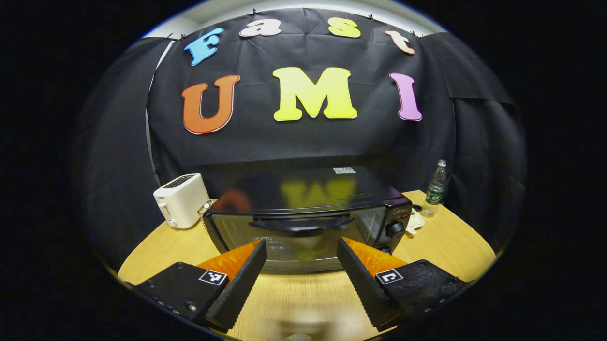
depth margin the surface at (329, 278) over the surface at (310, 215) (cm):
5.2
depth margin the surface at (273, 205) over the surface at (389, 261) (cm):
12.5
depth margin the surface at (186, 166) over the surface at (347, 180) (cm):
26.8
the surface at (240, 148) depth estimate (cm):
55.9
